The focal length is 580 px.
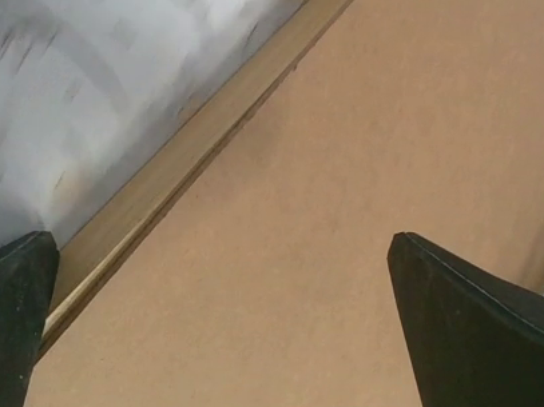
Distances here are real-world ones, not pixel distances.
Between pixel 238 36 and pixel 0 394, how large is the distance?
4.47 inches

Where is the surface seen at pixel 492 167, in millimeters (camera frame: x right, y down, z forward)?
(128, -22, 342)

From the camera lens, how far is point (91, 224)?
0.155 meters

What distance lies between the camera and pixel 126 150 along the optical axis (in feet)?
0.510

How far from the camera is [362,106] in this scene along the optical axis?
0.224 metres

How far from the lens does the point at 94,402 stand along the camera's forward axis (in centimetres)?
17.1

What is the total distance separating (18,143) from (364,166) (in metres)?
0.145

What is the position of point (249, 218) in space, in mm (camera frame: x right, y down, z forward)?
(-8, 5, 196)

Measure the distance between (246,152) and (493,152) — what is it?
0.671ft

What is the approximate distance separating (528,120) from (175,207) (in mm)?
271

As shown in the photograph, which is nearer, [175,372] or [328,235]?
[175,372]

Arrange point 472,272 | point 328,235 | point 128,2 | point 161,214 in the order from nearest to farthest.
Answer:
point 472,272, point 128,2, point 161,214, point 328,235

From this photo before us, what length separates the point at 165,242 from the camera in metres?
0.170

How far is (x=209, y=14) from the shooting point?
0.518 feet

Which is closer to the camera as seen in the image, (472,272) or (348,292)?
(472,272)

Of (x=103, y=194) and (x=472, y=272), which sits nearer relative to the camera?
(x=472, y=272)

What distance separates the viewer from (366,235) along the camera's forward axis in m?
0.260

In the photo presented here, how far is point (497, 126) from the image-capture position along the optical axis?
327 millimetres

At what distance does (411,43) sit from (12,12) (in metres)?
0.162

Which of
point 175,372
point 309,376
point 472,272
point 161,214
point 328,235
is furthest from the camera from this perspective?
point 309,376

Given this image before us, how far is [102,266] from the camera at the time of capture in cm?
15.4

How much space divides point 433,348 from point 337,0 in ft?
0.394

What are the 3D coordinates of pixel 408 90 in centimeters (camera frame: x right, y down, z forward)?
(5.7, -4.8, 24.4)
